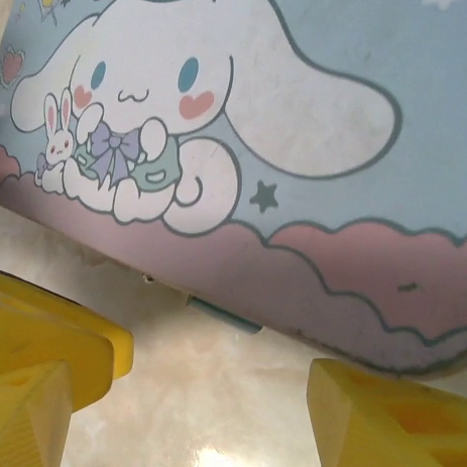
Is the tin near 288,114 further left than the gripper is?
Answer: no
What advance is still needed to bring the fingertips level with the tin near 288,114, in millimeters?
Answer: 6
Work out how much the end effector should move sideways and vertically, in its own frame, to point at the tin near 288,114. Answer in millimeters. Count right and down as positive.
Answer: (18, -60)
